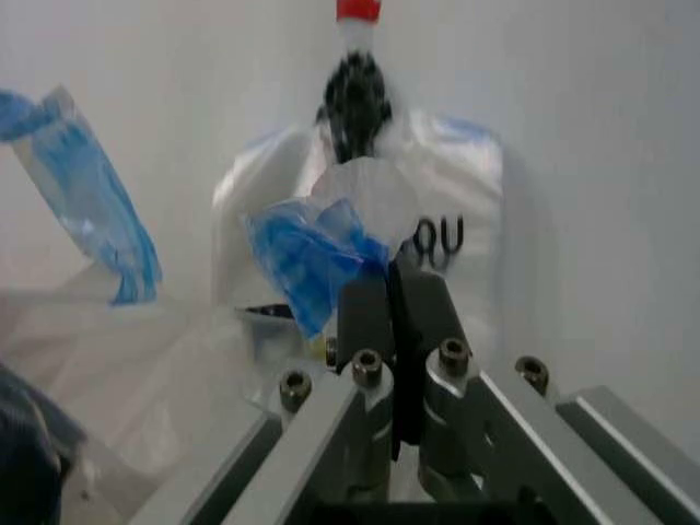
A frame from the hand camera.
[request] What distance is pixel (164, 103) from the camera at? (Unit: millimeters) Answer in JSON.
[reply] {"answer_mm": 557}
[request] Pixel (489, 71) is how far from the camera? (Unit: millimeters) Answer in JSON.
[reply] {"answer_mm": 387}
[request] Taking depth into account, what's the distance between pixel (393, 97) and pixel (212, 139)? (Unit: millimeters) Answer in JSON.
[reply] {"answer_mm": 274}
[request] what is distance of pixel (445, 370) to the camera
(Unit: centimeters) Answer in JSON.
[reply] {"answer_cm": 9.1}
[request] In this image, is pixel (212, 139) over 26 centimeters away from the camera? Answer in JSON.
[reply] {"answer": true}
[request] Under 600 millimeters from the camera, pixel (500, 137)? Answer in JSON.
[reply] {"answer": true}
